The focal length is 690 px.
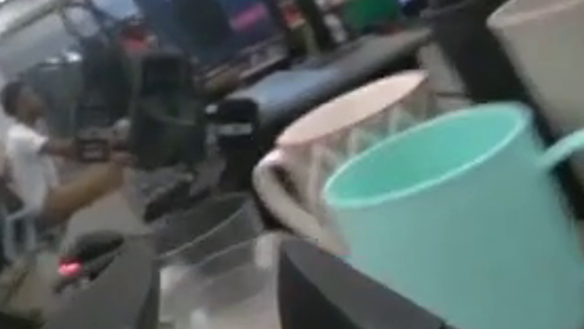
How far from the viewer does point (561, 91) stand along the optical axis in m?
0.31

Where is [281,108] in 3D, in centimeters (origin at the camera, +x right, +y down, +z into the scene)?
(-2.4, -9.6, 119.0)

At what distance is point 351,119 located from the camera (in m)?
0.37

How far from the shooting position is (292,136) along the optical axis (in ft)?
1.27

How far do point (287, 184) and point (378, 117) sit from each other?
0.301 feet

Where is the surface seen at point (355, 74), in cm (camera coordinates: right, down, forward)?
(10.0, -15.3, 120.8)

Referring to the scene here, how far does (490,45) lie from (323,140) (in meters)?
0.10

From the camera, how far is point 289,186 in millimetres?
404

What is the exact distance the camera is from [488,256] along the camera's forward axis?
27.5cm

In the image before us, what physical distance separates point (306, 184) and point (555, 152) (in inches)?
4.61

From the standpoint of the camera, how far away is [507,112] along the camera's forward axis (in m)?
0.31

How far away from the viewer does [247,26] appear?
1.11m

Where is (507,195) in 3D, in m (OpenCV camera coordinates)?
(0.076, 0.011, 0.272)

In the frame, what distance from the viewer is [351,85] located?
1204mm

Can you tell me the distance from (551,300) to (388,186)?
0.259 ft

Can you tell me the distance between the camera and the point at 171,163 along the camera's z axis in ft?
2.10
